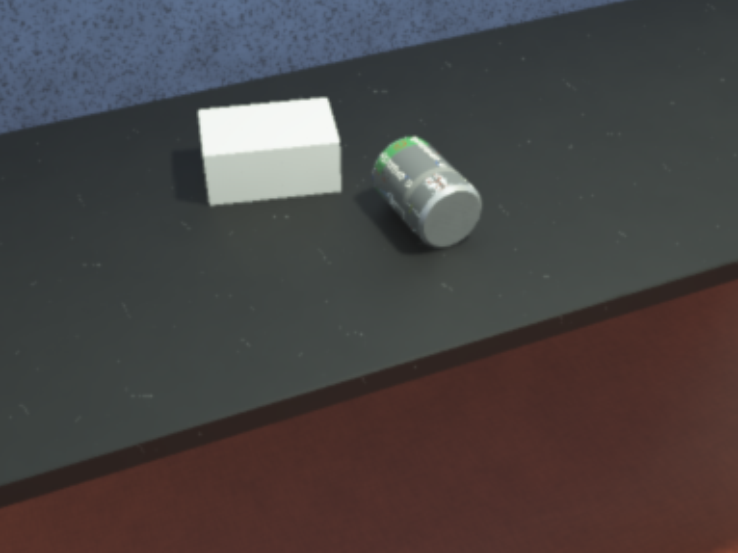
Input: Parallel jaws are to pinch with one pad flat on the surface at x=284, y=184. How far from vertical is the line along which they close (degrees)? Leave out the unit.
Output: 90
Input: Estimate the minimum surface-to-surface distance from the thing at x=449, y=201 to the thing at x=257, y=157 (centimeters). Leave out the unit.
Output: 4.4
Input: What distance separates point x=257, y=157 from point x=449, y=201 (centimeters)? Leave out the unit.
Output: 22.1
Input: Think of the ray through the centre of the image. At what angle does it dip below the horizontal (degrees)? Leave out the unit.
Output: 38
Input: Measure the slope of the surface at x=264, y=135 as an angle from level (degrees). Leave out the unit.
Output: 0
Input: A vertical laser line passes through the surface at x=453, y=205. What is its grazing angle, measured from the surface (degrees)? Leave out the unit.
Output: 0
